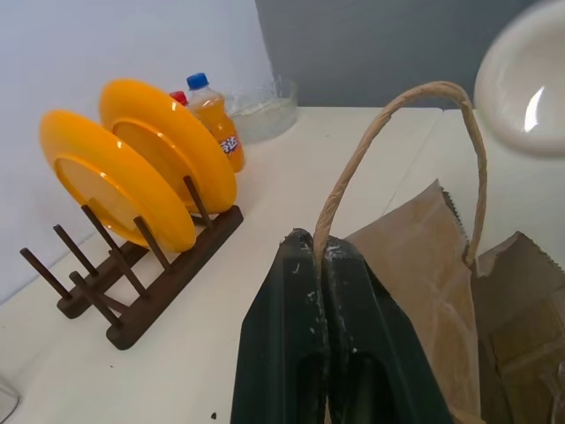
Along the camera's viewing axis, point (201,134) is 13.4 in out.
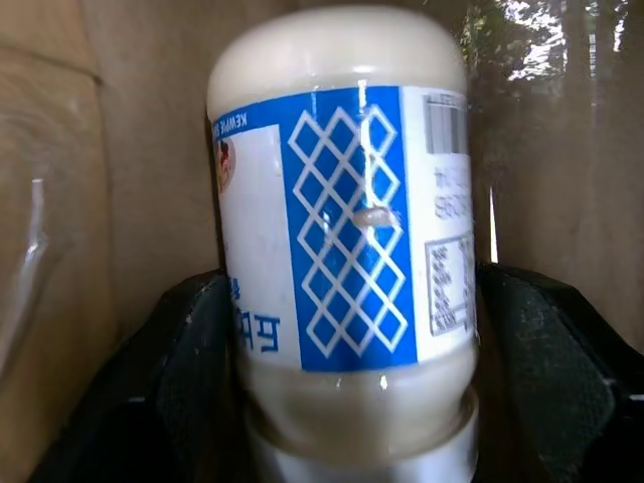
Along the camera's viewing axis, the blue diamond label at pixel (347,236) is 2.8 in out.
